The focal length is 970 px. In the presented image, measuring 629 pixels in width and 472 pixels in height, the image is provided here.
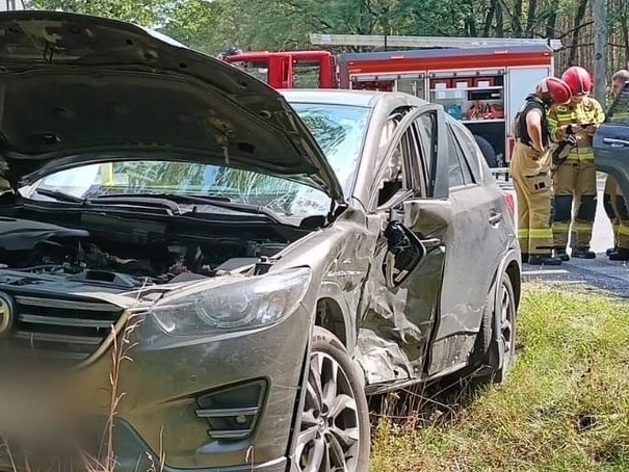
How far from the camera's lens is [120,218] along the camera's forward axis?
165 inches

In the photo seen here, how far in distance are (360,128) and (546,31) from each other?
107ft

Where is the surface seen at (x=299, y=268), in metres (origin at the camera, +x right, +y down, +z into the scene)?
(-0.05, 0.11, 3.22)

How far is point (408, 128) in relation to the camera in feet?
14.8

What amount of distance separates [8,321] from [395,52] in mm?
14694

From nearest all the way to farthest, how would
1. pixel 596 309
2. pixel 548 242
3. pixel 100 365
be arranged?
pixel 100 365, pixel 596 309, pixel 548 242

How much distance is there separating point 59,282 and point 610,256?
7.12 m

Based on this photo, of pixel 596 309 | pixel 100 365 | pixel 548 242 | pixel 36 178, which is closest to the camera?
pixel 100 365

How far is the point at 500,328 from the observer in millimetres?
5096

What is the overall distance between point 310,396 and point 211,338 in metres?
0.55

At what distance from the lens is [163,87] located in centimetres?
372

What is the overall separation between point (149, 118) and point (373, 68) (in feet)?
44.4

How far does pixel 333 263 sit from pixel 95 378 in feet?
3.00

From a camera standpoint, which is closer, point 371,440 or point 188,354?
point 188,354

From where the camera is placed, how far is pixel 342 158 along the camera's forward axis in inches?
162

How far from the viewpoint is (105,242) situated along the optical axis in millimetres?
4124

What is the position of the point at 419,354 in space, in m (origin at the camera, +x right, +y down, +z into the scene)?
(0.46, 0.52, 4.24)

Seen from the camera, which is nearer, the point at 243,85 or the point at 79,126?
the point at 243,85

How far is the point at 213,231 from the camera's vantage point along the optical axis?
13.2ft

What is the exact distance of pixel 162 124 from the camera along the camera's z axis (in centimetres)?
405

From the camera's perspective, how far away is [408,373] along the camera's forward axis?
4.17 metres

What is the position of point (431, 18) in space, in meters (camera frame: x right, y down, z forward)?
(3.84, -7.12, 31.62)
